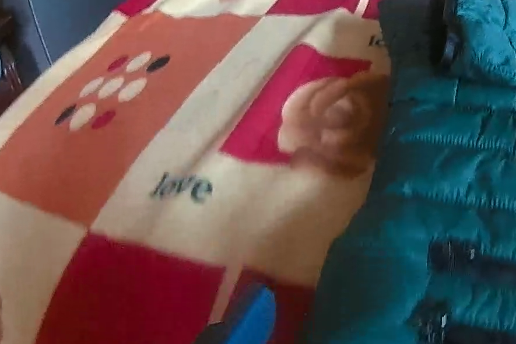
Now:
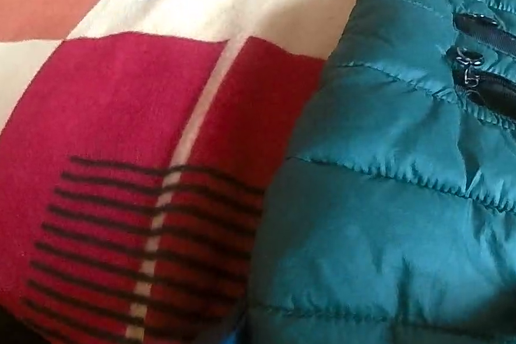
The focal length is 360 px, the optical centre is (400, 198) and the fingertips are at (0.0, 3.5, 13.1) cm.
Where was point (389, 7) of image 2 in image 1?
[358, 259]
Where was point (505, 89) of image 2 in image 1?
[473, 342]
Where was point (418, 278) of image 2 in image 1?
out of view
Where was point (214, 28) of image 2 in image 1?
[213, 251]
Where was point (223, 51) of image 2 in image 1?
[221, 281]
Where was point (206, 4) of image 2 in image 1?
[205, 219]
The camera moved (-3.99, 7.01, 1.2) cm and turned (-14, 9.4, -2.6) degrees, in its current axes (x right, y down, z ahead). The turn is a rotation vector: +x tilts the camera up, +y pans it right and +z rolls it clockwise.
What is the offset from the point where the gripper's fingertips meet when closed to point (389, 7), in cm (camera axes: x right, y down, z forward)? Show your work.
Same point in image 1: (358, 259)
Lens distortion: too large to triangulate
Depth by eye ≈ 13.8 cm
Right of the camera ≈ -0.5 cm
Down from the camera ≈ -8.2 cm
From the fingertips = (right, down, depth) - fingertips = (-0.5, -8.2, 13.8) - (0.0, 3.5, 13.1) = (-0.5, -11.7, 0.7) cm
If I closed now, would that point be between the fingertips? no
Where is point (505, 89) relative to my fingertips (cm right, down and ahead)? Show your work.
Same point in image 1: (473, 342)
Lens distortion: too large to triangulate
Depth by eye ≈ 14.1 cm
Right of the camera ≈ 4.4 cm
Down from the camera ≈ -4.6 cm
From the fingertips = (right, down, depth) - fingertips = (4.4, -4.6, 14.1) - (0.0, 3.5, 13.1) = (4.4, -8.1, 1.0) cm
If I closed now, would that point be between the fingertips? no
